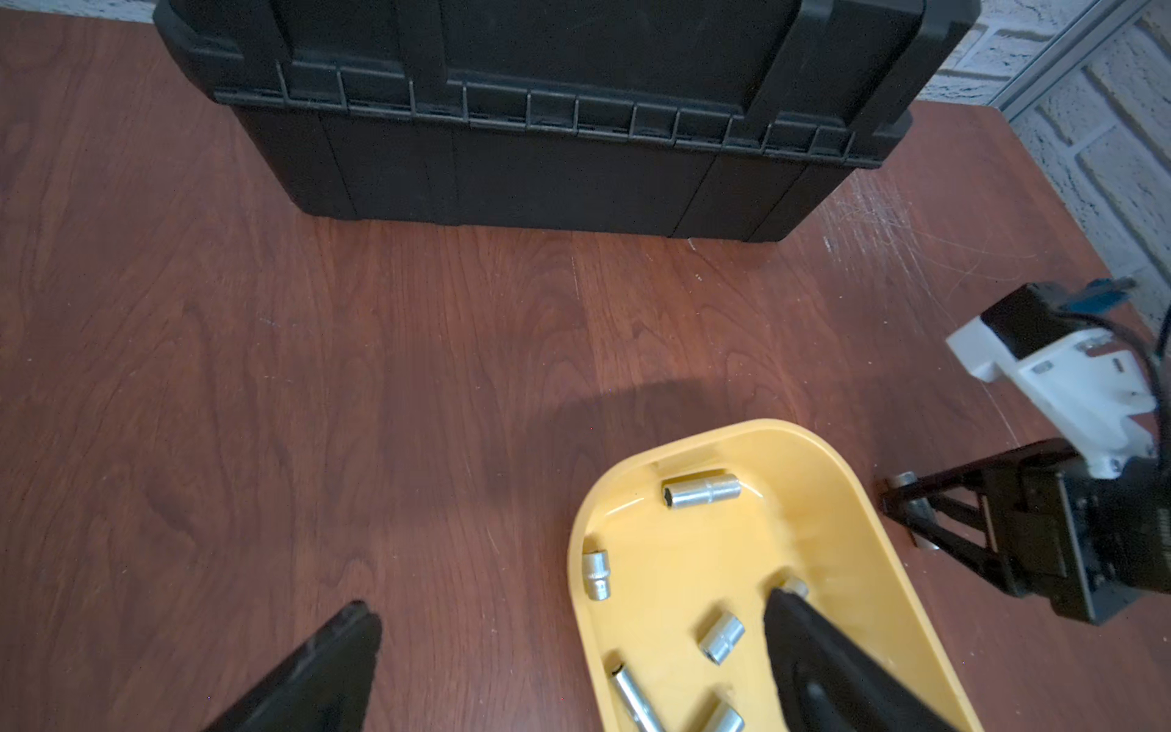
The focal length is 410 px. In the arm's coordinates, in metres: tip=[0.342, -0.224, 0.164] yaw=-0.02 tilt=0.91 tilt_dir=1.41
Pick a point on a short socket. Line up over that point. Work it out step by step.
Short socket: pixel (595, 562)
Going straight down, the gripper lands at: (528, 588)
Offset right in the image ≈ 0.035 m
Offset up in the image ≈ 0.013 m
Image right, in the arm's axes = (cos(yaw), sin(yaw)) = (cos(-0.02), sin(-0.02)) = (1.000, -0.020)
Image up, in the arm's axes = (-sin(yaw), cos(yaw)) = (0.020, 1.000)
Move = offset right × image right + offset up × image up = 0.035 × (1.000, -0.020) + 0.013 × (0.020, 1.000) = (0.035, 0.012) m
Target = tip + move = (0.342, -0.224) + (0.035, 0.012) = (0.377, -0.212) m
Length of the move = √(0.035² + 0.012²) = 0.037 m
Lined up to begin with (within 0.02 m)? 0.037 ≥ 0.02, so no
